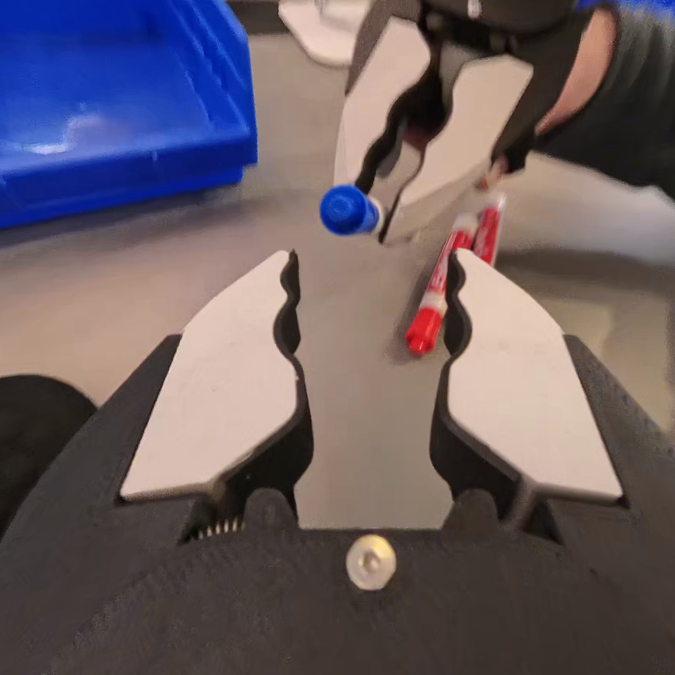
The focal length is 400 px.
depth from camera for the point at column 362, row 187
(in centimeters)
17 centimeters
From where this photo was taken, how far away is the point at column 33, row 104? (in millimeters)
328 millimeters
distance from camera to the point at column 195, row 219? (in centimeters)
28 centimeters
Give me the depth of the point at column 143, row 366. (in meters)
0.09 meters
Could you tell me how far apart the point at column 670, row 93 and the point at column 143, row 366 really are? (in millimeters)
287 millimeters
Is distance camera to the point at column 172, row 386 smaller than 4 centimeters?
no
